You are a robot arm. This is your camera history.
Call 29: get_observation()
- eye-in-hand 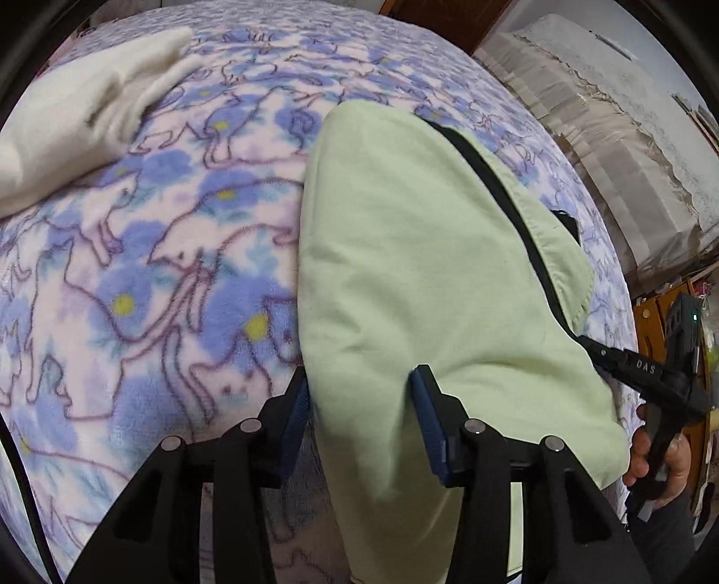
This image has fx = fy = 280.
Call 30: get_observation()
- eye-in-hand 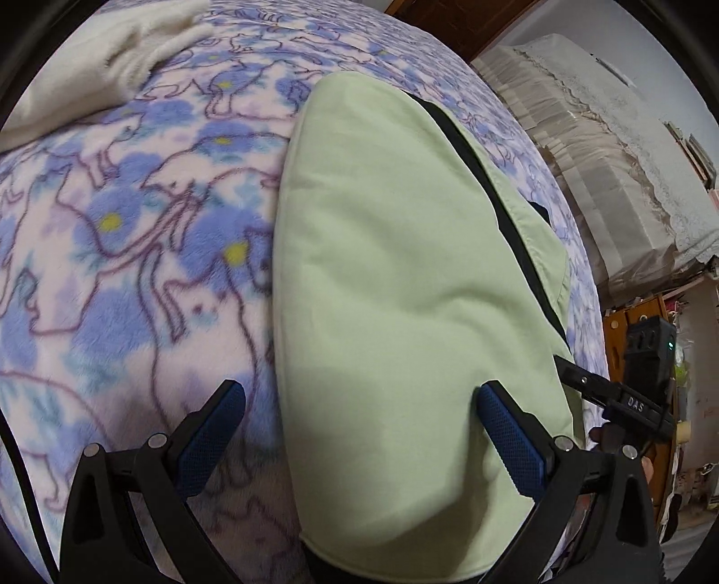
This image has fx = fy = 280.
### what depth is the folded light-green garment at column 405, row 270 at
It's 11.3 centimetres away.

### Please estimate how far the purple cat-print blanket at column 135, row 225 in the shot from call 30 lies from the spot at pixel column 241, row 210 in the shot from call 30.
Estimated: 6.1 centimetres.

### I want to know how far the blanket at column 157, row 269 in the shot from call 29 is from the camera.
That's 12.1 centimetres.

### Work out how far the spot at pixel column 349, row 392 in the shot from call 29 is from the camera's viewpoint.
The depth is 10.2 centimetres.

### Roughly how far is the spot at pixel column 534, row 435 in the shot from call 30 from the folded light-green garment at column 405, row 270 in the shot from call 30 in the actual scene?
The distance is about 8.0 centimetres.

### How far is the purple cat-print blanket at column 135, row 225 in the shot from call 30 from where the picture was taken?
Its depth is about 10.5 centimetres.

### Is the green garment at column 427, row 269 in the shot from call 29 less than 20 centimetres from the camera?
yes

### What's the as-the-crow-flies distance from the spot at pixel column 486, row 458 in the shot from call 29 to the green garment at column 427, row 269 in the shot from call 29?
Roughly 8.5 centimetres.

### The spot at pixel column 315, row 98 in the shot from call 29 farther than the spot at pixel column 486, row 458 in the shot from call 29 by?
Close to 14.5 centimetres.

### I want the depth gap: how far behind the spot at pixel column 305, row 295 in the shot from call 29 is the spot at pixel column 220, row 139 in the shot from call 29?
The spot at pixel column 220, row 139 in the shot from call 29 is 4.7 centimetres farther back.

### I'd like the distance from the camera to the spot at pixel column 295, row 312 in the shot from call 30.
About 10.1 centimetres.

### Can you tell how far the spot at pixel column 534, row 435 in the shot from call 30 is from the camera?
Maybe 6.9 centimetres.

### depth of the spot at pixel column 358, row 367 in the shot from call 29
Depth: 10.5 centimetres.

